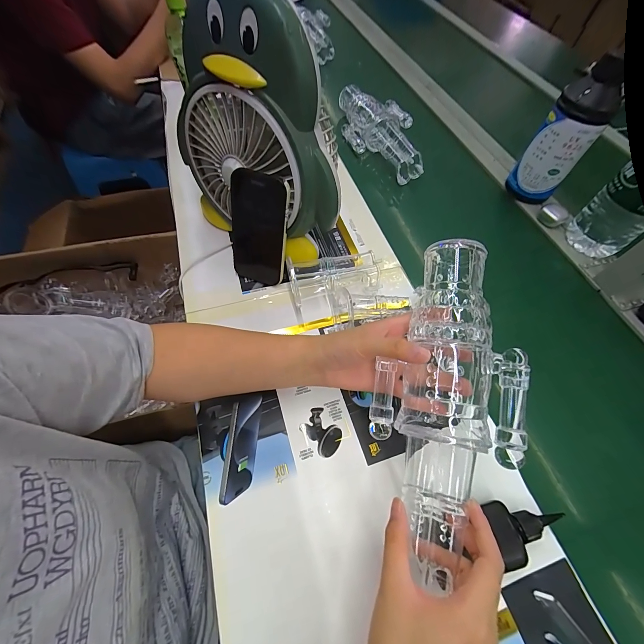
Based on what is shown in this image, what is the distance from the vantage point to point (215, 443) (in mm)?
343

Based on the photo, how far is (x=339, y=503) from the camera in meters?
0.315

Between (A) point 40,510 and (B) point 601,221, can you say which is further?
(B) point 601,221

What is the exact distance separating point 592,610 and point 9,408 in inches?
20.20

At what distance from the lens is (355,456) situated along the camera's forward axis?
0.343 m

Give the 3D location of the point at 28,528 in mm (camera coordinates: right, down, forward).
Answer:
(-181, 128, 187)

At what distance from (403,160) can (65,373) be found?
1.969 ft

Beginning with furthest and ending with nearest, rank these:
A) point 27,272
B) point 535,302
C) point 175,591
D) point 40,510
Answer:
point 27,272
point 535,302
point 175,591
point 40,510

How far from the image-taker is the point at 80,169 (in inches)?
42.19

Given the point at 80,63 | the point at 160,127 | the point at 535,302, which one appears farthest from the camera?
the point at 160,127

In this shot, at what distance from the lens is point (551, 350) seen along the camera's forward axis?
1.922 feet

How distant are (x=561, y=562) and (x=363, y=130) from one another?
0.757m

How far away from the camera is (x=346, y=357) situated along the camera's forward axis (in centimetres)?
29.1

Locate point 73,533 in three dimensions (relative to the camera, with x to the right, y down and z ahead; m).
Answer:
(-0.171, 0.146, 0.209)

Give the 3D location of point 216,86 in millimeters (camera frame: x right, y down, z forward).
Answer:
(-115, -256, 328)

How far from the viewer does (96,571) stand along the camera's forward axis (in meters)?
0.216

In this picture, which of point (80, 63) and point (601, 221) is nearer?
point (601, 221)

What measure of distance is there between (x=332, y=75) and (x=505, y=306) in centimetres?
81.5

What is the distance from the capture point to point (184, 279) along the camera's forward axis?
45.5 centimetres

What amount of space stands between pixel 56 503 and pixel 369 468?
27.0 cm

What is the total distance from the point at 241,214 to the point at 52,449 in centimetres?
44.2

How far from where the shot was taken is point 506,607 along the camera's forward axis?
0.285 metres

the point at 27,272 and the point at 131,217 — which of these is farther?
the point at 131,217
